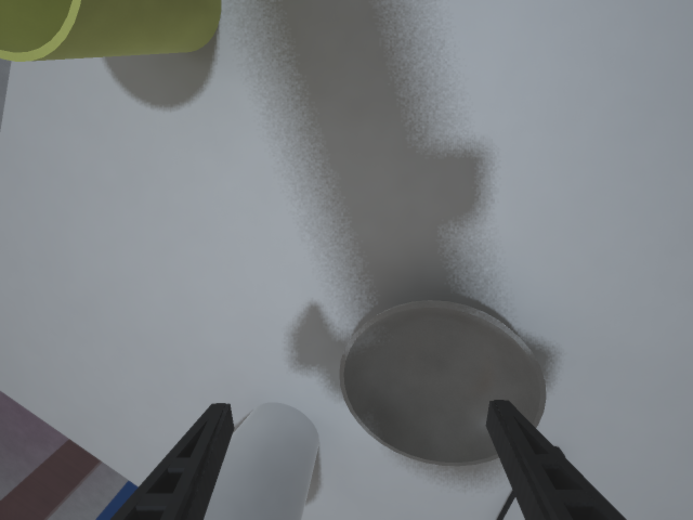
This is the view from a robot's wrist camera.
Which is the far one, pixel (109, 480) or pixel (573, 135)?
pixel (109, 480)
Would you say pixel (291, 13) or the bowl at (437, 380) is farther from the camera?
the bowl at (437, 380)
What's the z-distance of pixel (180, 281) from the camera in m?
0.296 meters
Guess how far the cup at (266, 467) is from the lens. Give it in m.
0.259 meters
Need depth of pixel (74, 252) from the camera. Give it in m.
0.312 meters
